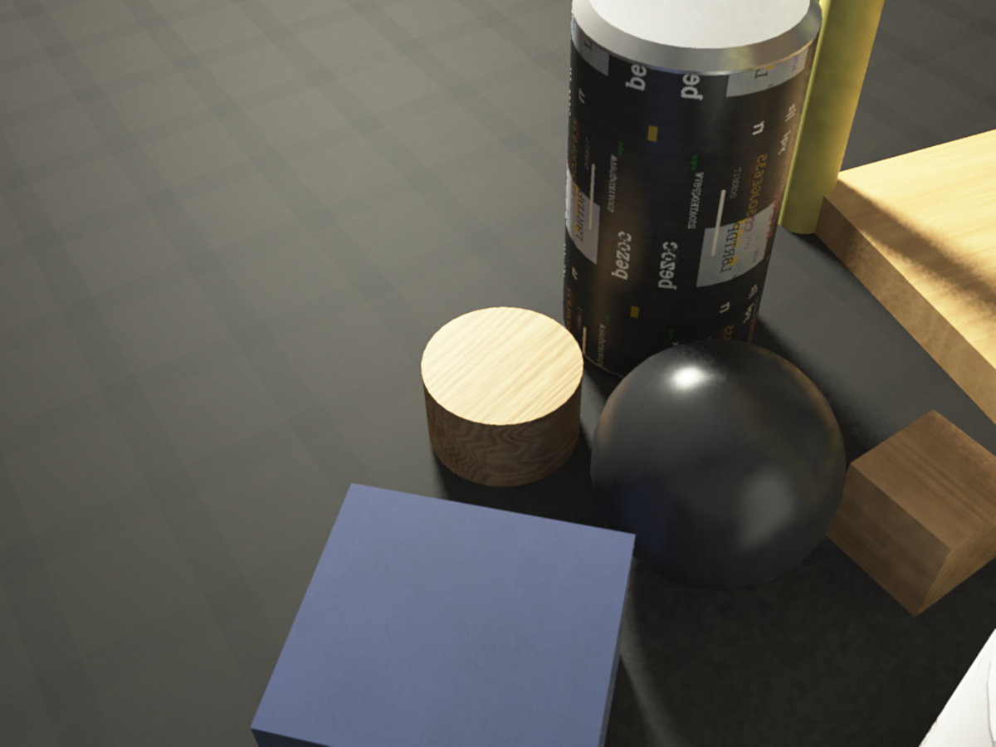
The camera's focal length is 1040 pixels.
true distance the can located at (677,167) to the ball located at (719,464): 8.2 cm.
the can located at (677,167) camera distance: 27.7 cm.
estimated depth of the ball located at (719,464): 24.6 cm.
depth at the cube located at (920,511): 26.7 cm.
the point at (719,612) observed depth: 28.6 cm.
